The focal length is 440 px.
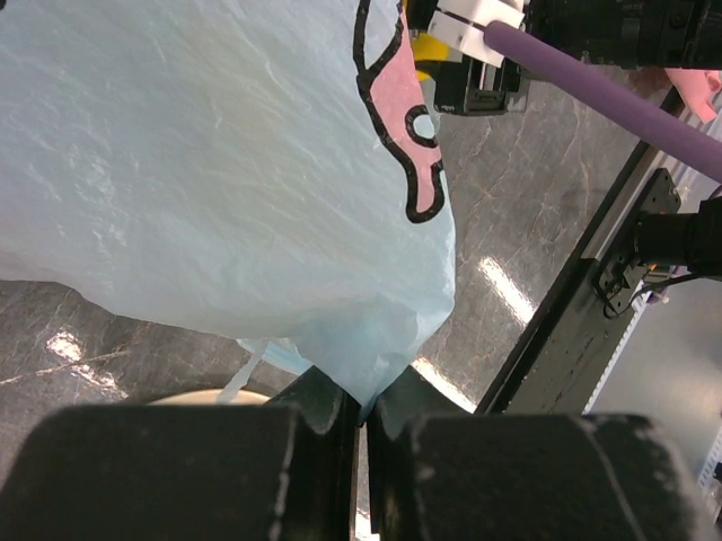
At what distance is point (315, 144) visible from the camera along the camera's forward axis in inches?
3.83

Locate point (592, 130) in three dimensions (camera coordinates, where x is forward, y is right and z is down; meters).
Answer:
(0.501, 0.257, -0.162)

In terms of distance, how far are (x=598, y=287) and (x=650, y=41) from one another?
1.308 feet

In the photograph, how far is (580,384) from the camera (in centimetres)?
51.9

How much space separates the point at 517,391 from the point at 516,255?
14.6 cm

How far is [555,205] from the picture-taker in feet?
1.569

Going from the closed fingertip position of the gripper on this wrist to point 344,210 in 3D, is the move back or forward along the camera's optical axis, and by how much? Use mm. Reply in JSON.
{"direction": "back", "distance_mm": 49}

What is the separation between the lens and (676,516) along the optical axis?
0.029 meters

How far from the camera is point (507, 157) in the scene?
1.428 ft

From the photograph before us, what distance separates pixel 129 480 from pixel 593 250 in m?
0.569

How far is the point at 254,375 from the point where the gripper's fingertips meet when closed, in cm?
20.0

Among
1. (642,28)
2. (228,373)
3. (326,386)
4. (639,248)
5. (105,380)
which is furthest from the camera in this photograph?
(639,248)

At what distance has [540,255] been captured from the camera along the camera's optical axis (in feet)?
1.551

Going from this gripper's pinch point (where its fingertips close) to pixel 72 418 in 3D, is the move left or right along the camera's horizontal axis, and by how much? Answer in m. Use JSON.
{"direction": "left", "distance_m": 0.021}

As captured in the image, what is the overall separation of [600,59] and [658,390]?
23.31 inches

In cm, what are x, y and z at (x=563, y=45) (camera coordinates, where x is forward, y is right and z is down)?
(19.1, 8.5, -9.9)

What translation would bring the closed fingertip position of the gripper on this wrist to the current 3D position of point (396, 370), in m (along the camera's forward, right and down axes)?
(-0.055, 0.008, 0.002)

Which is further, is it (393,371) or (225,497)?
(393,371)

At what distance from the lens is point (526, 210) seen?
45.5cm

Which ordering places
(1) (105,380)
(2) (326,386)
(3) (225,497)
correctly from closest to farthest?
(3) (225,497)
(2) (326,386)
(1) (105,380)

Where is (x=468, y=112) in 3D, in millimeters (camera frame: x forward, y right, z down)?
(195, 45, -71)

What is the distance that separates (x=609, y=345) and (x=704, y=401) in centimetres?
30.4

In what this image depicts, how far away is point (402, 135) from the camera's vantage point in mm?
96

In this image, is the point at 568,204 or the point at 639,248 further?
the point at 639,248

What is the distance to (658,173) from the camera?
56.4 cm

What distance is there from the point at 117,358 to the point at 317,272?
0.236m
